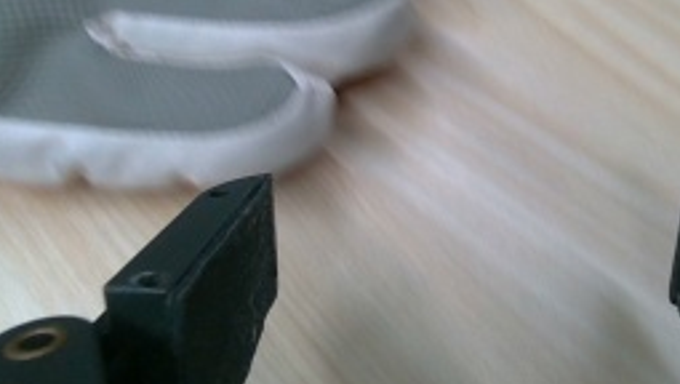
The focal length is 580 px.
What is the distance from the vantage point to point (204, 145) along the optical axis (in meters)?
0.118

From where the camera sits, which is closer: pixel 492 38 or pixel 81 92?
pixel 81 92

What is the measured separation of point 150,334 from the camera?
6.7 centimetres

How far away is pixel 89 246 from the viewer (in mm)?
137

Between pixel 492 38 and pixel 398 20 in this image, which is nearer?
pixel 398 20

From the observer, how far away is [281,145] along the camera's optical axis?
0.119 metres

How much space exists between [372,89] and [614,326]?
7.9 cm

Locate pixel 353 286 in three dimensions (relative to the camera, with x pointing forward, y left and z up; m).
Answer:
(0.124, -0.003, -0.020)

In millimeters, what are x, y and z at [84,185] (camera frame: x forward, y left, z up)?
(145, 59, 2)

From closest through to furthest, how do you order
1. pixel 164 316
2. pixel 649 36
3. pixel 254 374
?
pixel 164 316 → pixel 254 374 → pixel 649 36

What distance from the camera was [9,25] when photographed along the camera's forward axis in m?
0.129

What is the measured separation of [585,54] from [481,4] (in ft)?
0.103

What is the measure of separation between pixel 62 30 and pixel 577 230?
0.389 feet

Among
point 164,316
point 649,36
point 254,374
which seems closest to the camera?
point 164,316

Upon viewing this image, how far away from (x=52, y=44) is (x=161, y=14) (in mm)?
23

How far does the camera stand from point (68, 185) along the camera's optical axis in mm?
145

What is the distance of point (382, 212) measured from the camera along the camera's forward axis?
0.130 m

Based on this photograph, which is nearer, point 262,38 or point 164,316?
point 164,316

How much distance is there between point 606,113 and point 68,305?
0.421 feet

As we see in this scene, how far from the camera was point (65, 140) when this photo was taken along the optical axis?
124 millimetres

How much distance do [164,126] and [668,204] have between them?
108 mm

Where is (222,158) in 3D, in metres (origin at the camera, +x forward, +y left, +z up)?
(0.120, 0.023, 0.007)

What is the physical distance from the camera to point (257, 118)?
0.384 ft
